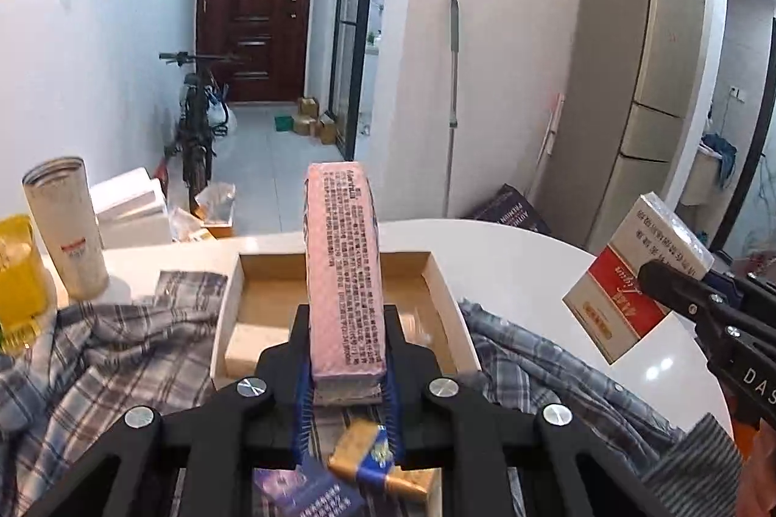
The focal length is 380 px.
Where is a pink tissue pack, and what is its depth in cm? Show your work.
Position in the image: (341, 224)
Edges: (307, 285), (381, 281)
Apparent span = √((381 − 307)² + (285 − 281)²) = 74 px
True span ≈ 2.0 cm
Depth = focal length × true span ÷ apparent span = 380 × 2.0 ÷ 74 = 10.3 cm
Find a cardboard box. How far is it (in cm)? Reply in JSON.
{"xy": [267, 285], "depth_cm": 44.7}
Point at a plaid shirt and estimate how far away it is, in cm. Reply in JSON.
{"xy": [88, 378], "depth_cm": 28.2}
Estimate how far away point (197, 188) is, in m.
1.794
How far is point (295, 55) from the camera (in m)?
3.810
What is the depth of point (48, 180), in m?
0.309
